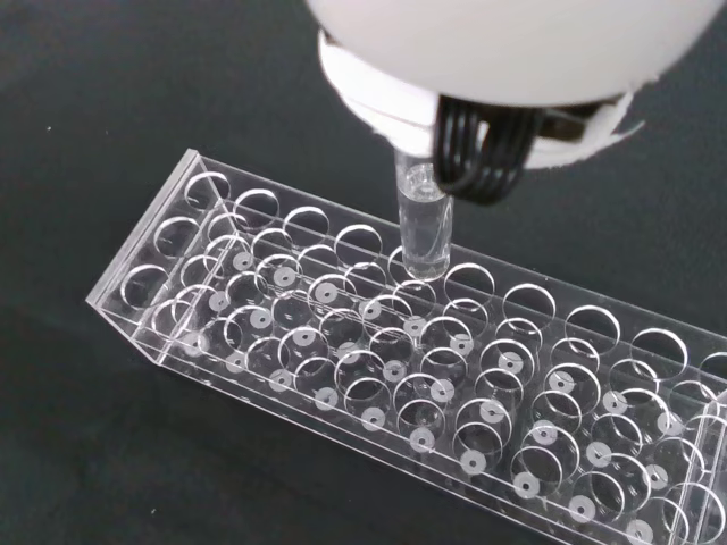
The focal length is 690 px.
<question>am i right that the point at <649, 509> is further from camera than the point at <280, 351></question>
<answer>nope</answer>
